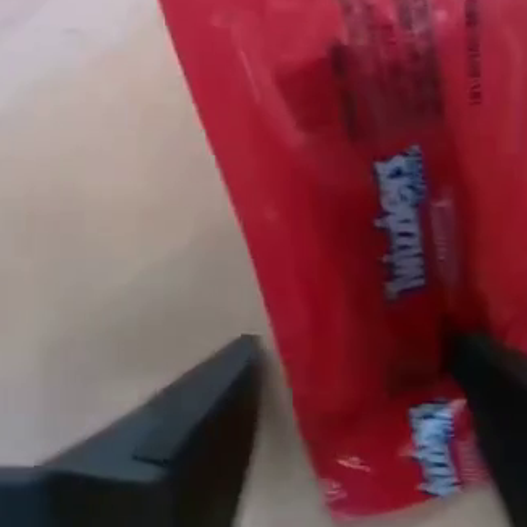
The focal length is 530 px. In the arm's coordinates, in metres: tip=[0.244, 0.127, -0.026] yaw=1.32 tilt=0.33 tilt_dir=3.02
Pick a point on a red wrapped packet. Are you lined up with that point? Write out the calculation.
Red wrapped packet: at (366, 185)
Going straight down, the gripper lands at: (370, 360)
Offset right in the image ~ -0.002 m
Offset up in the image ~ 0.032 m
Image right, in the arm's axes = (cos(yaw), sin(yaw)) = (cos(1.32), sin(1.32)) = (0.248, 0.969)
Image up, in the arm's axes = (-sin(yaw), cos(yaw)) = (-0.969, 0.248)
Move = offset right * image right + offset up * image up = -0.002 * (0.248, 0.969) + 0.032 * (-0.969, 0.248) = (-0.032, 0.006) m
Goal = tip + move = (0.244, 0.127) + (-0.032, 0.006) = (0.212, 0.133) m
Length of the move = sqrt((-0.032)**2 + 0.006**2) = 0.033 m
Lined up (within 0.02 m)? 0.033 >= 0.02, so no
